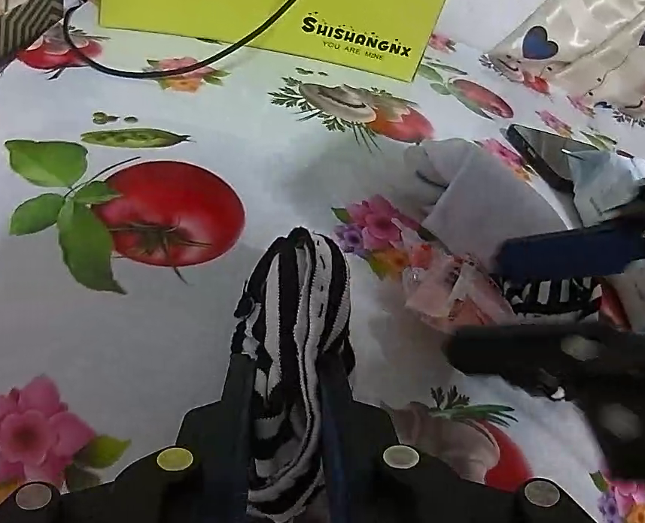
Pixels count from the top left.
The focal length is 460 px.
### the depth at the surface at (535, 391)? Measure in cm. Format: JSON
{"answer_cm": 18.7}

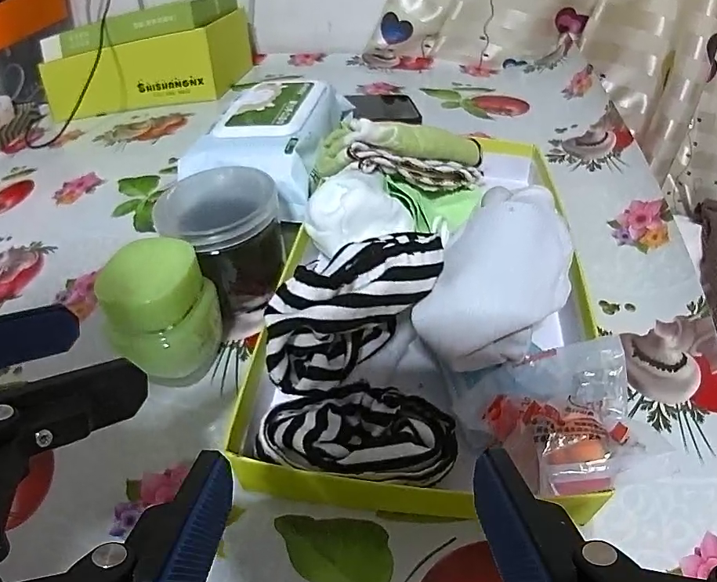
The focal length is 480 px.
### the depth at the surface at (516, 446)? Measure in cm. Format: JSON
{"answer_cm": 16.1}

